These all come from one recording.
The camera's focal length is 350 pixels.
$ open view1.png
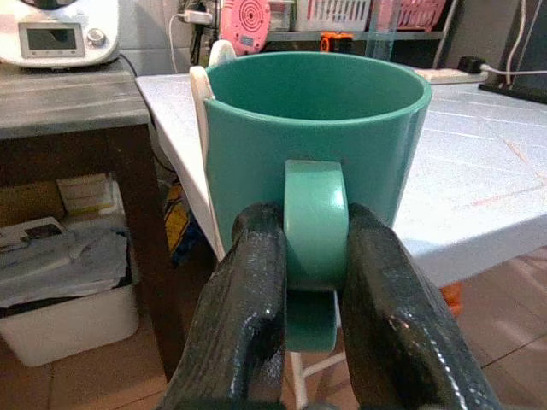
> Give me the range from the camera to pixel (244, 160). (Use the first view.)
9.9 cm.
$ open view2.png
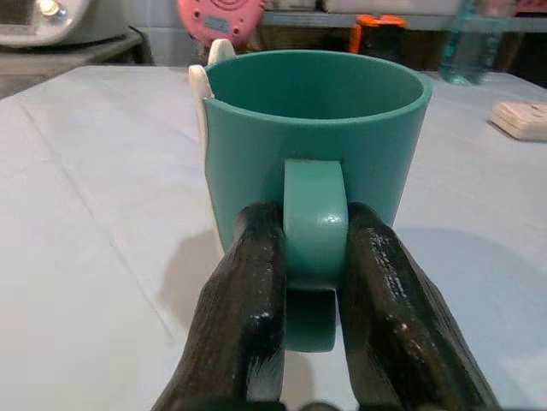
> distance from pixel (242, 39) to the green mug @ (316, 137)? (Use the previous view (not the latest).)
80.9 cm.
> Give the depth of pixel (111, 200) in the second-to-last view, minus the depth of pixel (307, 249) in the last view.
104.5 cm.
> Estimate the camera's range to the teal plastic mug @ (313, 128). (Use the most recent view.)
8.7 cm.
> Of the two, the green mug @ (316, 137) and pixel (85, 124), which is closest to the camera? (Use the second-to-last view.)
The green mug @ (316, 137).
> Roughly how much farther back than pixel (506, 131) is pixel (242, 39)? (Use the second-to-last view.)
29.2 cm.
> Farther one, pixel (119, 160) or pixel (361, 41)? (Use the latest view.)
Pixel (361, 41).
